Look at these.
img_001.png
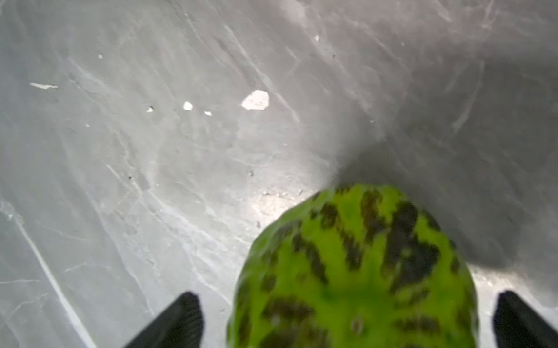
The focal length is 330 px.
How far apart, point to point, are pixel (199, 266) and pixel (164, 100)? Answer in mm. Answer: The distance of pixel (199, 266) from pixel (164, 100) is about 79 millimetres.
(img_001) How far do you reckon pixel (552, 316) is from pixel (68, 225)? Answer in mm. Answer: Straight-line distance, pixel (552, 316) to pixel (68, 225): 240 millimetres.
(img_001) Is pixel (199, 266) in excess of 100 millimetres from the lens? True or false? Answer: True.
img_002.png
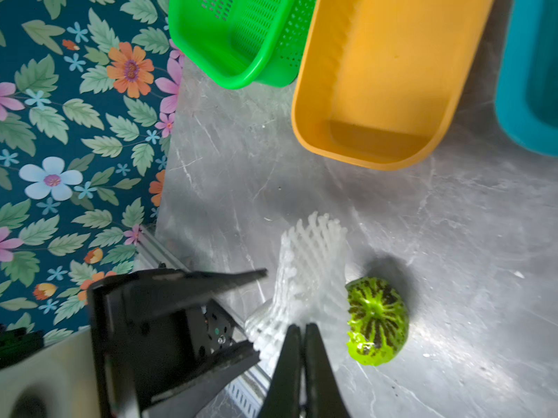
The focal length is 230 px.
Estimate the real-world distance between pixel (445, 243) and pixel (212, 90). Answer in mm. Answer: distance from pixel (445, 243) to pixel (212, 90) is roughly 473 millimetres
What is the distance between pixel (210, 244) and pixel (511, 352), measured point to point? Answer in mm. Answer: The real-world distance between pixel (210, 244) and pixel (511, 352) is approximately 446 millimetres.
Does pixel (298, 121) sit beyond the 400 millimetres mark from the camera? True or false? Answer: False.
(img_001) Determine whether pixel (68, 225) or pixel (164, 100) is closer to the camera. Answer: In the depth comparison of pixel (68, 225) and pixel (164, 100), the closer one is pixel (164, 100).
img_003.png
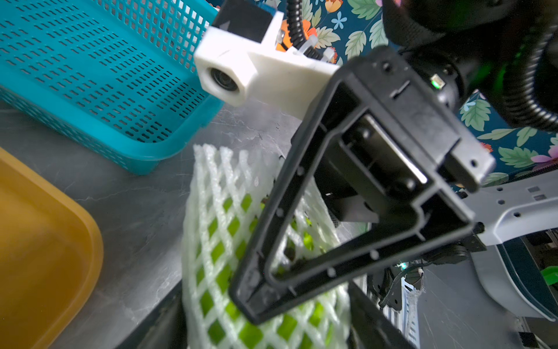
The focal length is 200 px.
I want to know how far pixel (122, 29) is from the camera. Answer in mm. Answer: Seen from the camera, pixel (122, 29) lies at a depth of 316 millimetres.
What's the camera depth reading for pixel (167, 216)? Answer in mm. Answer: Along the camera's viewing axis, pixel (167, 216) is 231 millimetres out.
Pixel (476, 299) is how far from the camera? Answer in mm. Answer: The camera is separated from pixel (476, 299) by 495 millimetres.
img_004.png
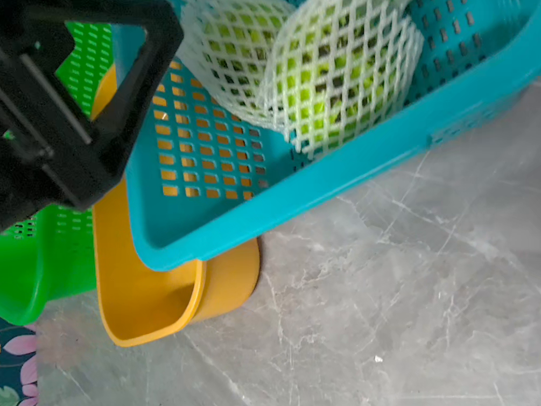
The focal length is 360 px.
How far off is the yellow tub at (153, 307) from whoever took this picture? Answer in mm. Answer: The depth at the yellow tub at (153, 307) is 395 millimetres.
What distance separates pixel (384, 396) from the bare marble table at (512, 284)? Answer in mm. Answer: Pixel (384, 396) and the bare marble table at (512, 284) are 113 millimetres apart.
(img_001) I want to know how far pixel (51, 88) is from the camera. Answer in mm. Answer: Relative to the camera, pixel (51, 88) sits at a depth of 197 millimetres.
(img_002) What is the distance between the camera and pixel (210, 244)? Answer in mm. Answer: Measured from the camera, pixel (210, 244) is 479 millimetres away.
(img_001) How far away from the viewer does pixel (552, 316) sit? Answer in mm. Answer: The distance from the camera to pixel (552, 316) is 119 millimetres.
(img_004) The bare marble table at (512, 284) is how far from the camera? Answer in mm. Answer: The depth at the bare marble table at (512, 284) is 174 millimetres.
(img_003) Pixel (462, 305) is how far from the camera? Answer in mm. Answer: The camera is separated from pixel (462, 305) by 452 millimetres.
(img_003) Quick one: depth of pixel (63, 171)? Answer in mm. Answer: Pixel (63, 171) lies at roughly 202 millimetres from the camera.
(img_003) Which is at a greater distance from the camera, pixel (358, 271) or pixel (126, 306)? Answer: Out of pixel (358, 271) and pixel (126, 306), the one further from the camera is pixel (126, 306).
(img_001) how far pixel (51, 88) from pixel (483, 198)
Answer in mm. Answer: distance from pixel (51, 88) to pixel (483, 198) is roughly 221 millimetres
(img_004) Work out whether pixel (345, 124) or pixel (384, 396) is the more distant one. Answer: Of pixel (345, 124) and pixel (384, 396), the one farther from the camera is pixel (384, 396).
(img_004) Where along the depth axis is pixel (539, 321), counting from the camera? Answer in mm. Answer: The depth of pixel (539, 321) is 161 millimetres.
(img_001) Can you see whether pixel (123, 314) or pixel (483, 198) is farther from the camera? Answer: Between pixel (483, 198) and pixel (123, 314), the one that lies farther from the camera is pixel (123, 314).
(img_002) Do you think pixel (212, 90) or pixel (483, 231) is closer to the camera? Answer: Out of pixel (212, 90) and pixel (483, 231), closest to the camera is pixel (483, 231).
